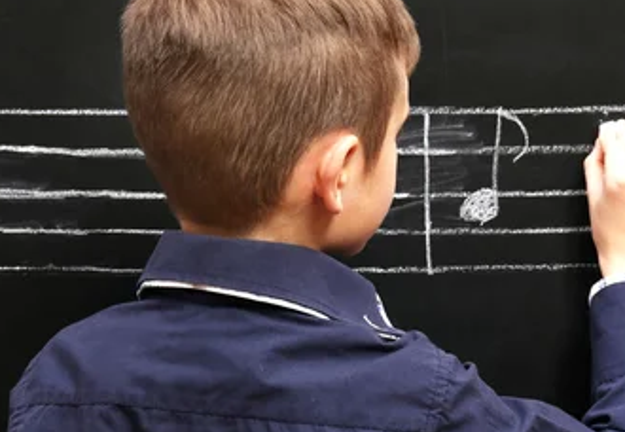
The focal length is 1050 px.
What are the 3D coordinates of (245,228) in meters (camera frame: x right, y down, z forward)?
(-0.05, 0.01, 0.82)

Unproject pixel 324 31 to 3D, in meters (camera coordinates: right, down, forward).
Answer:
(0.01, -0.14, 0.77)

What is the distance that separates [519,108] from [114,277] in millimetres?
449

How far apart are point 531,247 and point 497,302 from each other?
66 millimetres

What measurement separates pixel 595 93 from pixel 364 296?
1.20 ft

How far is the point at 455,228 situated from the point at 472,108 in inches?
4.8

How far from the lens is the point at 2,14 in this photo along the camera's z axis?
1062 mm

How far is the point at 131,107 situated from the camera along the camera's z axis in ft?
2.69

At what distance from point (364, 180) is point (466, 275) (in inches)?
11.5

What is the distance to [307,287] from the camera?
2.57ft

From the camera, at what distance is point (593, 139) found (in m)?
1.05

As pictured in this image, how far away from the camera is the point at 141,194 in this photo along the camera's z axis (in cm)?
108

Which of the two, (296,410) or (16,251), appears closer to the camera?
(296,410)

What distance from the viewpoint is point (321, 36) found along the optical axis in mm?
772

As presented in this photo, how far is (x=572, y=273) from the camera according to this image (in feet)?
3.47

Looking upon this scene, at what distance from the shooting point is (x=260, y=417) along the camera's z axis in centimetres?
74

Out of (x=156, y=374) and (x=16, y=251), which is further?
(x=16, y=251)

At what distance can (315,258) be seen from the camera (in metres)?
0.80

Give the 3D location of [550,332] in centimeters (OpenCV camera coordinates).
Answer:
(24, 12, 107)

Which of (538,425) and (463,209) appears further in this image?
(463,209)

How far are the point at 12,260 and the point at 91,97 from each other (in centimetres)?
19
